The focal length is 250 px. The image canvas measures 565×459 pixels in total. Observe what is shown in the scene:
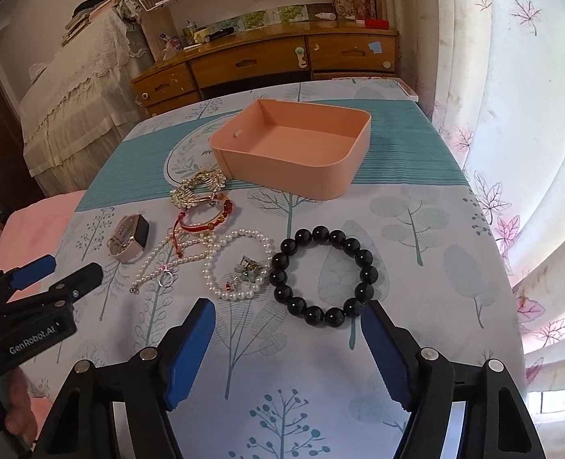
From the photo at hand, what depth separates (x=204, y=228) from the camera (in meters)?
0.248

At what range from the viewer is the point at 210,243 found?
0.243 meters

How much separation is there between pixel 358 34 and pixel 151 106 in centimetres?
98.1

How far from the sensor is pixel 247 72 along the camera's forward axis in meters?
0.865

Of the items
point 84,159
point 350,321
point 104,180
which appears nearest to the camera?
point 350,321

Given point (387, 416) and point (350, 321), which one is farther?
point (350, 321)

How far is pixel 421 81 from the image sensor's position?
64.7 centimetres

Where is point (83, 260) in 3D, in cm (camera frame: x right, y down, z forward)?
(-29.7, 4.2, 28.3)

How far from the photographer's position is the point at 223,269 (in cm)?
22.9

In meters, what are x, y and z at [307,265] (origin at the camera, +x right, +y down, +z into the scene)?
(0.021, 0.031, 0.214)

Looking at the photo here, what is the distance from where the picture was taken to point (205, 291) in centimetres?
21.8

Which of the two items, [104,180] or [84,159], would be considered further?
[84,159]

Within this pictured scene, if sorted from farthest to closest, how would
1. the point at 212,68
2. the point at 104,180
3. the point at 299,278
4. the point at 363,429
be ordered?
the point at 212,68 → the point at 104,180 → the point at 299,278 → the point at 363,429

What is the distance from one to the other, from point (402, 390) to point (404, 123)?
0.369 metres

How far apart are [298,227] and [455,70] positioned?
0.514 meters

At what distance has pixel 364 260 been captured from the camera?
0.637 feet

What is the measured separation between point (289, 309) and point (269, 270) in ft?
0.145

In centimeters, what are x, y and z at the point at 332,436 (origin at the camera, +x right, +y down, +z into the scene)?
(3.4, 14.2, 12.6)

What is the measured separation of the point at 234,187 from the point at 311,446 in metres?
0.275

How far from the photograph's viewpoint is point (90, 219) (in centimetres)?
34.3

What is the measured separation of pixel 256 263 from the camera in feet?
0.694

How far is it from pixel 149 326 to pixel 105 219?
22.4 centimetres
